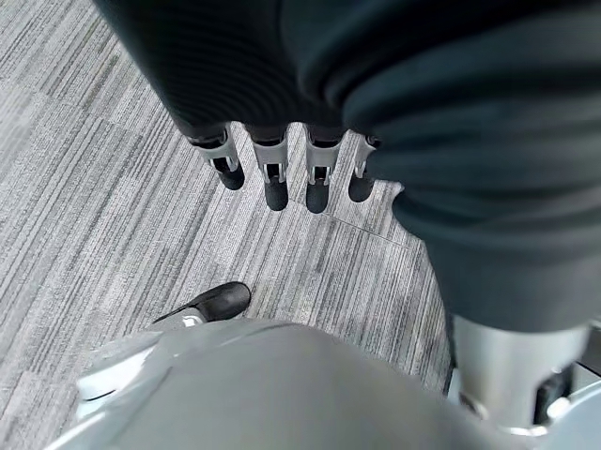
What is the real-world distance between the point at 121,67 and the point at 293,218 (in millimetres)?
439

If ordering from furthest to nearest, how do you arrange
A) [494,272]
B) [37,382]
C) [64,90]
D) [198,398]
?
[64,90] > [37,382] > [198,398] > [494,272]

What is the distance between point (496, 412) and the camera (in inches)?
4.53

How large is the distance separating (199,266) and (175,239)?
0.217ft

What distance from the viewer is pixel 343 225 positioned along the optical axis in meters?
0.61

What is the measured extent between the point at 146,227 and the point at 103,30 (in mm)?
405

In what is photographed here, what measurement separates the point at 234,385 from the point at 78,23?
0.75 m

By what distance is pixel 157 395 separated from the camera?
18.3cm

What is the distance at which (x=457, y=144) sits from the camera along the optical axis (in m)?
0.06

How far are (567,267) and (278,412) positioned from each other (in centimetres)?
12.3

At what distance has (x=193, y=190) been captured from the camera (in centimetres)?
55.6

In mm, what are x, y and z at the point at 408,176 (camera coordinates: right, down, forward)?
(24, -16, 70)

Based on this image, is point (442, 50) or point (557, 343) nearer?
point (442, 50)

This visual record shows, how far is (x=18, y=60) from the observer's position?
0.52 meters

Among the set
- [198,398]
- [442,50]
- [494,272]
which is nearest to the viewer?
[442,50]

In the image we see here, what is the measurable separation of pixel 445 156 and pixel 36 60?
77.5 cm

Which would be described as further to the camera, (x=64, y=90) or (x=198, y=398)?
(x=64, y=90)

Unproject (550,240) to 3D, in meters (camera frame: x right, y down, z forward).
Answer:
(0.051, 0.000, 0.062)

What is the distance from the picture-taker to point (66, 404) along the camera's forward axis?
45.3 centimetres

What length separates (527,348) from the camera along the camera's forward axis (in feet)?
0.28

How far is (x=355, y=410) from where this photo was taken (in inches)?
5.36

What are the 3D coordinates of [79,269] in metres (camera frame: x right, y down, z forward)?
(-0.383, 0.046, 0.492)

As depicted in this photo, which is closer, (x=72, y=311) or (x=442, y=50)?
(x=442, y=50)
